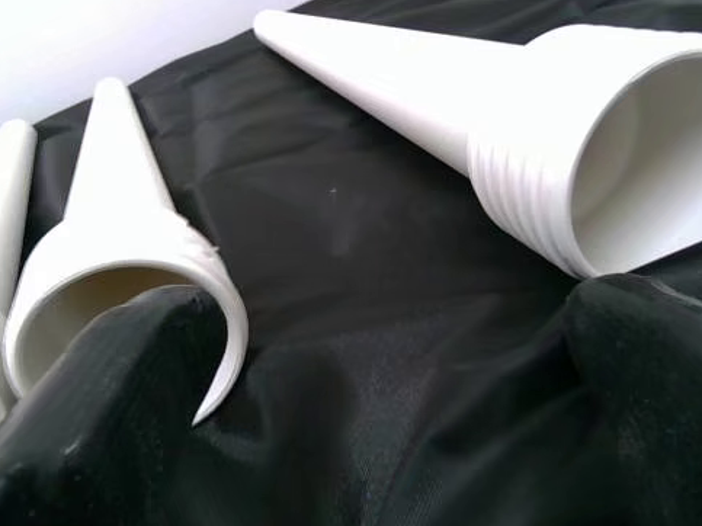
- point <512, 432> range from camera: 0.103 metres.
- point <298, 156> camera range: 0.242 metres.
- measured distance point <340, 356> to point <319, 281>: 0.037 metres.
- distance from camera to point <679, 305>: 0.077 metres.
